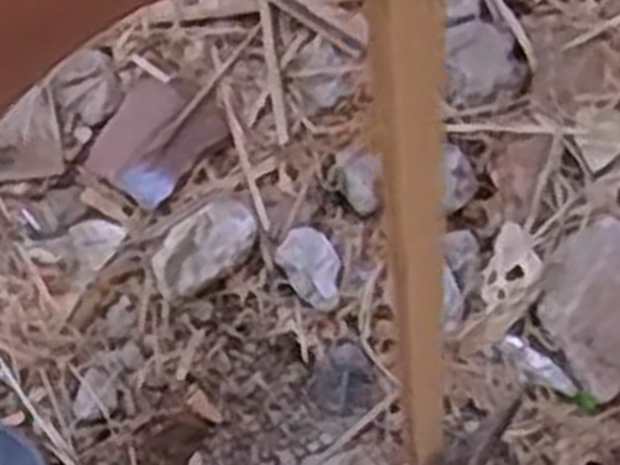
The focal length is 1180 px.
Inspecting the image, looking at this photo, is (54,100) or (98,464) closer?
(98,464)

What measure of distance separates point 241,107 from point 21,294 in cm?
18.7

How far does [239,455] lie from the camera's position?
73.1cm

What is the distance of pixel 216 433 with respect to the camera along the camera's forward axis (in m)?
0.733

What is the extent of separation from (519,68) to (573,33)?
0.057 m

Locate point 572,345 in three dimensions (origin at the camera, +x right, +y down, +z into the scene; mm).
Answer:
(158, 69, 744)

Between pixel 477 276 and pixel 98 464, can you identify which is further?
pixel 477 276

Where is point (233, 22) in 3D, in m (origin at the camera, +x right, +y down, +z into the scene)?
(-0.052, -0.141, 0.799)

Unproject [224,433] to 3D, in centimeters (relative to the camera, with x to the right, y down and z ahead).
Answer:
(-5.3, 12.6, 73.6)

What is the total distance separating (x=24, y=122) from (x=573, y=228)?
0.354 meters

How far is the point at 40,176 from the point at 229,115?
12.8 cm

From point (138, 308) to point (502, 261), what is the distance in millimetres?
229

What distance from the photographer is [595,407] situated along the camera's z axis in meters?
0.735

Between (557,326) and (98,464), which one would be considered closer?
(98,464)

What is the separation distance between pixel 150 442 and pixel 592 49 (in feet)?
1.295

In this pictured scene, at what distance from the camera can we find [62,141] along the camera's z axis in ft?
2.456

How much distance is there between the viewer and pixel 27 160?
732 mm

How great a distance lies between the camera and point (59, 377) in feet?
2.308

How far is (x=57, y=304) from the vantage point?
70.7cm

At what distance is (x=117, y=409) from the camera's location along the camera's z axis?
2.268ft

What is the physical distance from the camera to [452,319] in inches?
29.33
